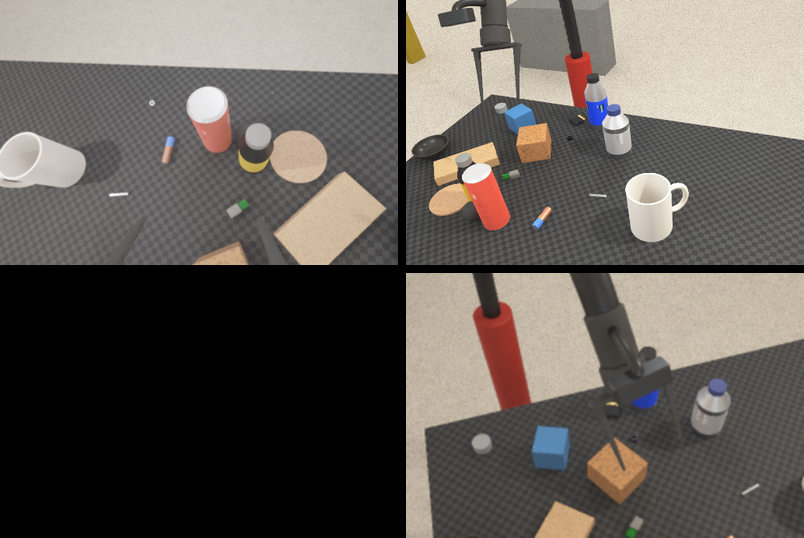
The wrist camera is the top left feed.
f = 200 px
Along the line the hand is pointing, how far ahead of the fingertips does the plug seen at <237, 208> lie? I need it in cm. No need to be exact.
Still 16 centimetres.
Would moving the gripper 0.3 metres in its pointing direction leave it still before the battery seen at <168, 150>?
No
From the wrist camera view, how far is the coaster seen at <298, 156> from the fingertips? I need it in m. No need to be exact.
0.25 metres away.
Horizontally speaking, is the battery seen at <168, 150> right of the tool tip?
No
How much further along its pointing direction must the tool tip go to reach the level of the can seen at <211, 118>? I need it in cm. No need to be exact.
Something like 12 centimetres.
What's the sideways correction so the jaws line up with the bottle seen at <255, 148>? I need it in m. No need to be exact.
For the bottle seen at <255, 148>: 0.06 metres to the right.
